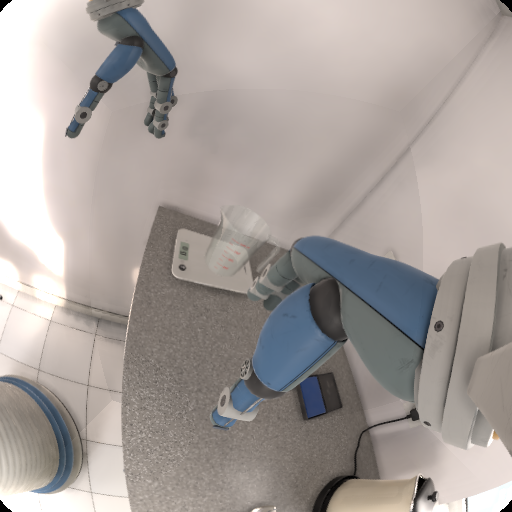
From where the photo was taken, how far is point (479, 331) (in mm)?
34

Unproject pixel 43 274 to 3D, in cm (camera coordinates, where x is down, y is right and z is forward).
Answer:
(9.4, -107.9, 69.5)

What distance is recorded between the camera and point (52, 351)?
0.696 meters

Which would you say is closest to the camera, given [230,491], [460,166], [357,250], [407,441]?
[357,250]

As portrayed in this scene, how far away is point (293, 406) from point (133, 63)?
27.56 inches

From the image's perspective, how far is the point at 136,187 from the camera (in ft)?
1.776

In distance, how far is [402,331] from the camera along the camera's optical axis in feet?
0.205

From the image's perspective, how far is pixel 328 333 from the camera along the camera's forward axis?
0.106m

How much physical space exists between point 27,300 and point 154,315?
124.1 cm

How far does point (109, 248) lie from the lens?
0.682m

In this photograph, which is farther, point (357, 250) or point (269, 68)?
point (269, 68)

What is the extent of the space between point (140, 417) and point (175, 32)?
75.7 cm

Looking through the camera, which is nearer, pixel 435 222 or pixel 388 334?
pixel 388 334

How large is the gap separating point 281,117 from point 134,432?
72.9 centimetres

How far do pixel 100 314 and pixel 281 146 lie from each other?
1252mm

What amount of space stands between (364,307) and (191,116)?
1.796ft

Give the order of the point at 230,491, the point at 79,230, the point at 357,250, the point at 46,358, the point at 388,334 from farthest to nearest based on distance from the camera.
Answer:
the point at 46,358, the point at 79,230, the point at 230,491, the point at 357,250, the point at 388,334

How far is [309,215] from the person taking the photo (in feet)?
2.394

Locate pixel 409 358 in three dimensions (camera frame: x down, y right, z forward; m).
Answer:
(0.038, 0.057, 0.058)

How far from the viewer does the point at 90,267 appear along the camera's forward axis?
730mm

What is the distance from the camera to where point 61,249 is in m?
0.626

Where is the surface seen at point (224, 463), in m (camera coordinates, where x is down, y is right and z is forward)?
(0.357, -0.054, 0.240)

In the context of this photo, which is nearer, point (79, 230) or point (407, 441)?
point (407, 441)
